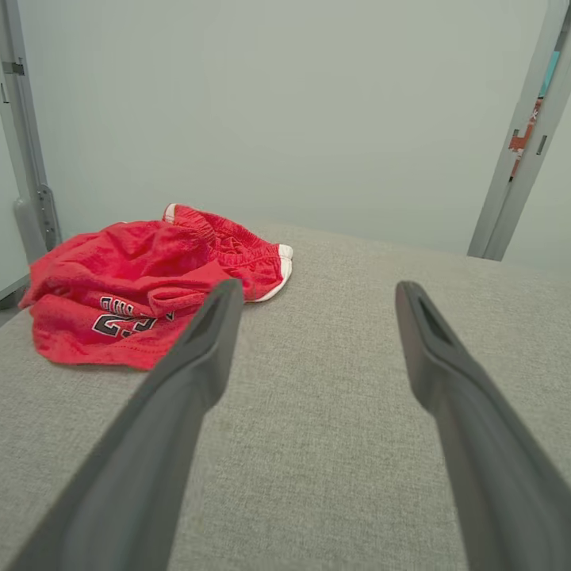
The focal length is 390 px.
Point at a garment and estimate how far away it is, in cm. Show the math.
Position in the image: (124, 282)
Endpoints: (33, 328), (286, 245)
Size in the image = √((286 - 33)² + (328 - 245)²) = 266 px
Physical size ≈ 21.8 cm
Distance = focal length × physical size / size in the image = 390 × 21.8 / 266 = 32.0 cm
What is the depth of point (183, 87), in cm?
75.2
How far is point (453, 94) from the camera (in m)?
0.679
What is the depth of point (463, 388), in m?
0.072
